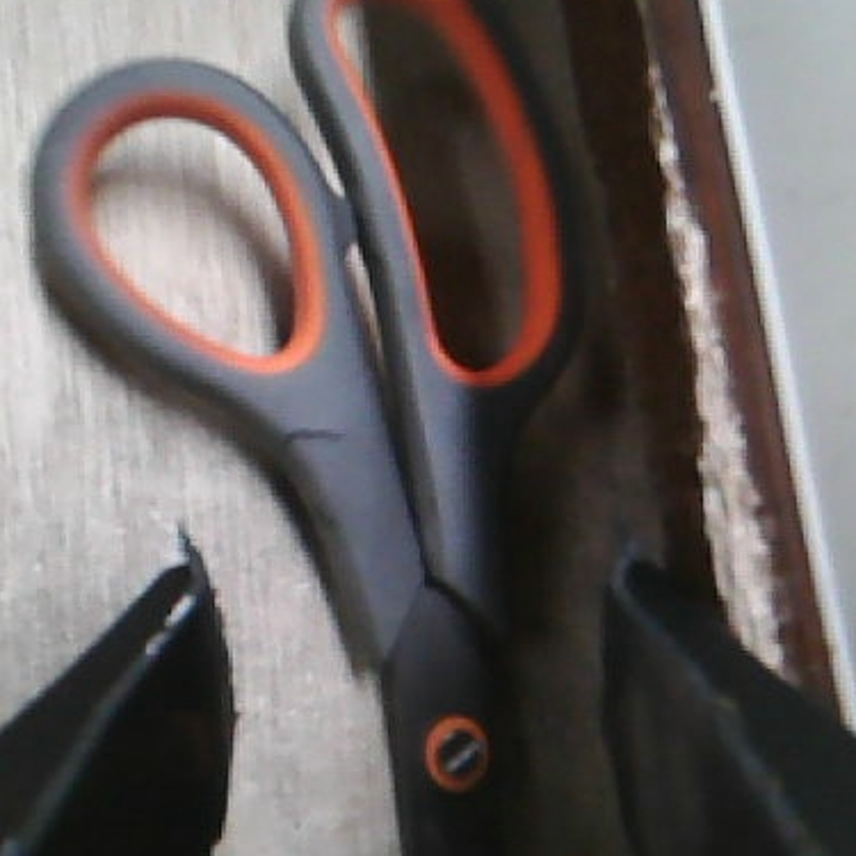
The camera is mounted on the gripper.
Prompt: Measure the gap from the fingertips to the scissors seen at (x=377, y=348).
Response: The scissors seen at (x=377, y=348) is 6cm away.

